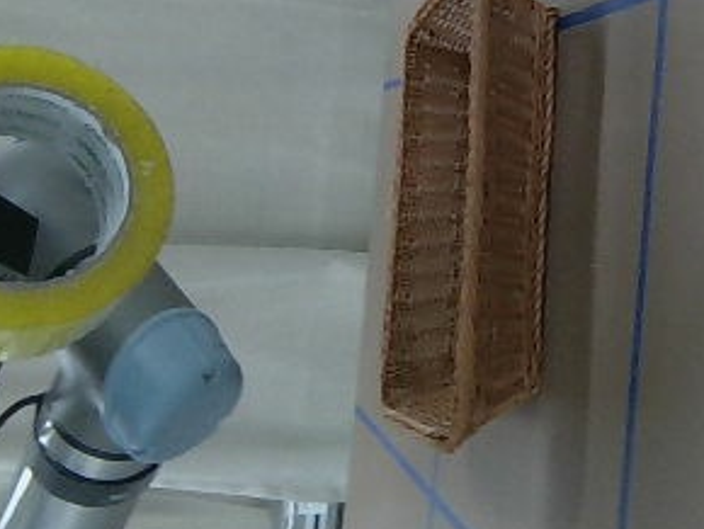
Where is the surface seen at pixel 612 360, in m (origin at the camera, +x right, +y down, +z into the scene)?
(0.153, 0.057, 0.655)

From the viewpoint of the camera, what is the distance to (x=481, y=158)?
0.735 meters

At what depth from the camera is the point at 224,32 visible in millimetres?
1929

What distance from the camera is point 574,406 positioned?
0.711 m

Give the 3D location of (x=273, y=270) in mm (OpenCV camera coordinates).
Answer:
(-130, 9, 1927)

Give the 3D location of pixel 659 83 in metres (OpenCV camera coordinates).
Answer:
(0.172, -0.101, 0.609)

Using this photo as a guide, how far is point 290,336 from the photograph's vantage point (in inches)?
76.08

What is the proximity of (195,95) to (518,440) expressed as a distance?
49.20 inches

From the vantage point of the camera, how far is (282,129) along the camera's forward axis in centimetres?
195.4

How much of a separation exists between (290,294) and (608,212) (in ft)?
4.212

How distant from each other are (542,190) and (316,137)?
1.220 meters

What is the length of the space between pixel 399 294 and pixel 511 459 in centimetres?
18.9

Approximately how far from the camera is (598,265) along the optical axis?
68.5 cm

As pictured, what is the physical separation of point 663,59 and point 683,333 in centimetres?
15.4

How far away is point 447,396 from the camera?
88.4 cm

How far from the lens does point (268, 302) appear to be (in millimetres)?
1923

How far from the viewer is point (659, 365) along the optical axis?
0.598 metres

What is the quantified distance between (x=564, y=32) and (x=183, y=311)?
12.61 inches
